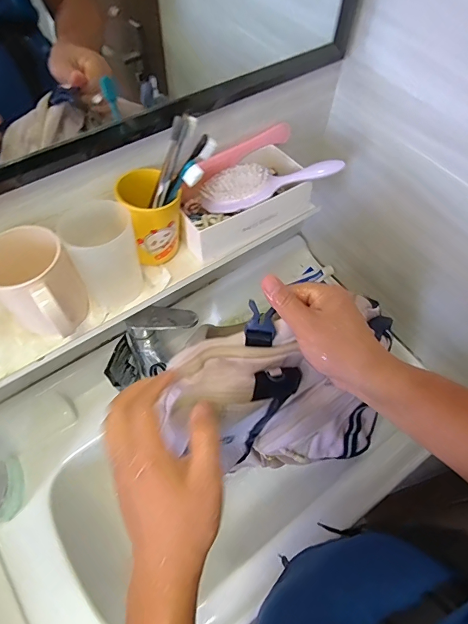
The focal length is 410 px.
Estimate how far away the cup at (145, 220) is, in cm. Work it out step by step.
Edge pixels: (135, 169), (169, 261)
True size across the line of sight ≈ 12.2 cm
Size in pixels = √((169 - 135)² + (261 - 169)²) = 98 px
Distance = focal length · true size / size in pixels = 410 · 12.2 / 98 = 51.0 cm
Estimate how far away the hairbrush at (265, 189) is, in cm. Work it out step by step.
Edge pixels: (204, 209), (345, 166)
True size across the line of sight ≈ 19.5 cm
Size in pixels = √((345 - 204)² + (209 - 166)²) = 147 px
Distance = focal length · true size / size in pixels = 410 · 19.5 / 147 = 54.4 cm
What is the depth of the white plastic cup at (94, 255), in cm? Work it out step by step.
Edge pixels: (77, 204), (130, 302)
True size across the line of sight ≈ 13.2 cm
Size in pixels = √((130 - 77)² + (302 - 204)²) = 111 px
Distance = focal length · true size / size in pixels = 410 · 13.2 / 111 = 48.8 cm
